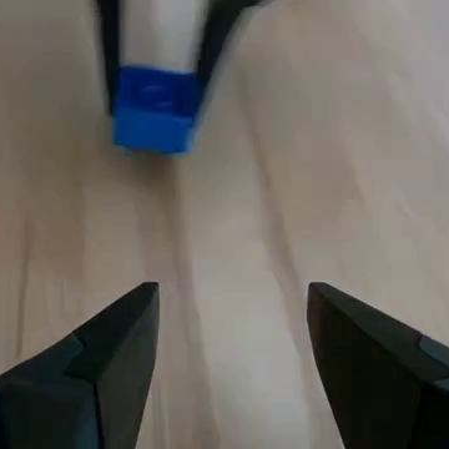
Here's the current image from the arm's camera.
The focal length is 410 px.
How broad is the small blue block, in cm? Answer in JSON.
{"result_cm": 3.3}

